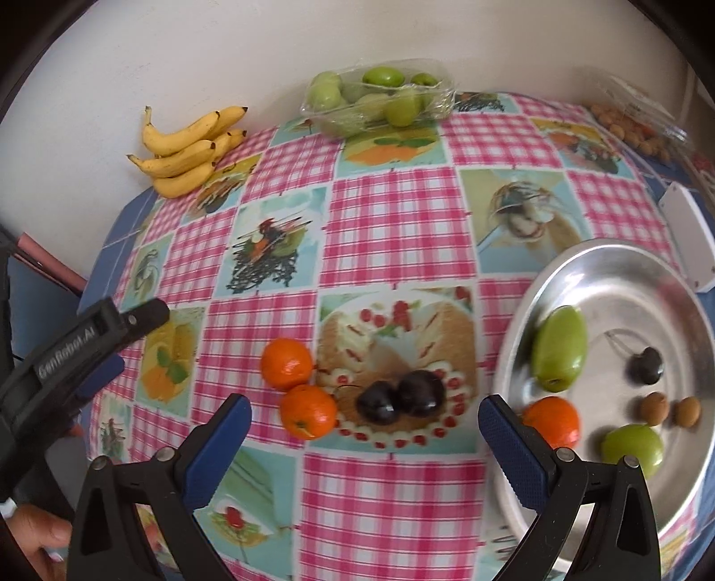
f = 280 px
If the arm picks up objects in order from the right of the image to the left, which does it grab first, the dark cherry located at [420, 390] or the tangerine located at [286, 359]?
the dark cherry
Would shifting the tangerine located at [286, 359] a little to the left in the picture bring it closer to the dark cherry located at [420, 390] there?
no
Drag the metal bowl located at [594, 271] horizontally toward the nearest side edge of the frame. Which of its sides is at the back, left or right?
left
